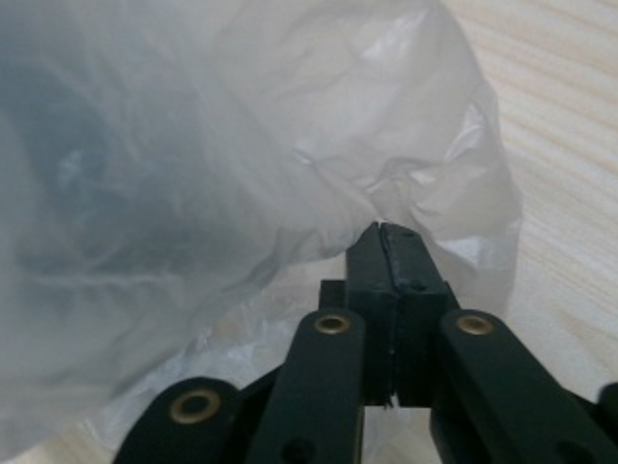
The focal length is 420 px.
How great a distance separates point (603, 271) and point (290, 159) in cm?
10.8

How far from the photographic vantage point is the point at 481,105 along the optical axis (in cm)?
14.5

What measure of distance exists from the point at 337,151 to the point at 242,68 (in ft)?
0.188

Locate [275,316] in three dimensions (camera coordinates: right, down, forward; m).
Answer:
(-0.011, 0.027, 0.137)

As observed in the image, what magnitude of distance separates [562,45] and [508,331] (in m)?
0.136

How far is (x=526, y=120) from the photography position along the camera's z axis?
0.144 meters

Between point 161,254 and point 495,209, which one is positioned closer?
point 495,209

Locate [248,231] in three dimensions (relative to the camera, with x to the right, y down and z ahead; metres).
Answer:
(-0.020, 0.000, 0.145)

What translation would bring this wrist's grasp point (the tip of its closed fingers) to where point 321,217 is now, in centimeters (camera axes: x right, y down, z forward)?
(-1.4, -1.1, 2.5)

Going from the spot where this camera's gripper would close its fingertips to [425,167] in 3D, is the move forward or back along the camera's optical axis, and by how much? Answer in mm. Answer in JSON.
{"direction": "forward", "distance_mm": 25}

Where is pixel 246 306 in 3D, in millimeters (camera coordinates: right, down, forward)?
(-21, 25, 143)

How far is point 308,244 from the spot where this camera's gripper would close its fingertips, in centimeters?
3.1

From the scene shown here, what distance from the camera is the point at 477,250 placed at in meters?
0.118

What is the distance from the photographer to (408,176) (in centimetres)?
13.7

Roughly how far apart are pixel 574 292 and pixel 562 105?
68 mm

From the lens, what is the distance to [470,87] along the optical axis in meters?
0.149

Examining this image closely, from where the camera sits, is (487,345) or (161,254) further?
(161,254)

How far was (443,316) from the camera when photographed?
73mm

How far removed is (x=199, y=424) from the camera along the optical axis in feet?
0.181

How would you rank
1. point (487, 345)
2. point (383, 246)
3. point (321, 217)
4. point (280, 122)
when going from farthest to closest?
point (280, 122) → point (321, 217) → point (383, 246) → point (487, 345)

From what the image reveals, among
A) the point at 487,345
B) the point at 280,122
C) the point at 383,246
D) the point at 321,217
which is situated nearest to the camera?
the point at 487,345

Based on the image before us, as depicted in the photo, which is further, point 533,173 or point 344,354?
point 533,173

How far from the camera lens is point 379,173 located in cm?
14.0

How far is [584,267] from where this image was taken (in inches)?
4.87

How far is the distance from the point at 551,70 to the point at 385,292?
12.6 centimetres

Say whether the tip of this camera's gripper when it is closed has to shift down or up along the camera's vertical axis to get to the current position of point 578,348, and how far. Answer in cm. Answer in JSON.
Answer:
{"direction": "down", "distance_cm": 2.8}

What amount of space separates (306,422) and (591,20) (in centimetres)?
18.0
